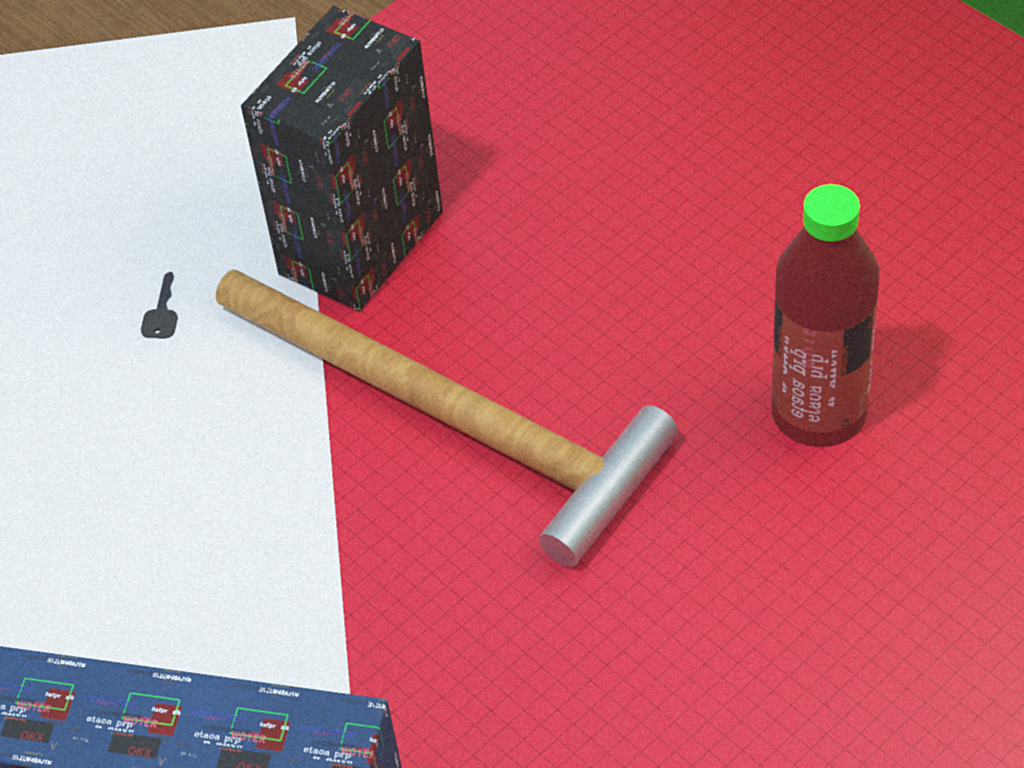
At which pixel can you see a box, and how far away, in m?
(345, 156), 1.401 m

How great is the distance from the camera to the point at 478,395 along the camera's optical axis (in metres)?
1.424

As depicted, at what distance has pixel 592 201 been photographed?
154.7cm

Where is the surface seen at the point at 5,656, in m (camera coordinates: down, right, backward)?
(0.136, -0.253, -1.172)

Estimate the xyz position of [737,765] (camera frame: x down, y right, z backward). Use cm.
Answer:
(20.9, 12.4, -128.6)

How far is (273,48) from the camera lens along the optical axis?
1.654 metres

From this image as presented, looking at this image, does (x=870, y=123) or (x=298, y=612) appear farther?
(x=870, y=123)

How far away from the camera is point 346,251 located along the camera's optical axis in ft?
4.771

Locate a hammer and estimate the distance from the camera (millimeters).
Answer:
(473, 415), 1414 millimeters

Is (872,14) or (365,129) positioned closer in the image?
(365,129)

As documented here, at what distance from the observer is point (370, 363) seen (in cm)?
144.4

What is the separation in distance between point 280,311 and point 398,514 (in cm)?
16.2

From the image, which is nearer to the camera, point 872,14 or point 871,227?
point 871,227

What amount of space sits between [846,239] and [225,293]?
0.417 metres

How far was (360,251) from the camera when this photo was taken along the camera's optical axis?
1467 millimetres

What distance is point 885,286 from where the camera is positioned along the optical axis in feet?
4.875

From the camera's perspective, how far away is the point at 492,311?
1495 millimetres

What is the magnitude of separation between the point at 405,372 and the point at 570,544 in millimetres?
163

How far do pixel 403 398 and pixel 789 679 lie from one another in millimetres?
299
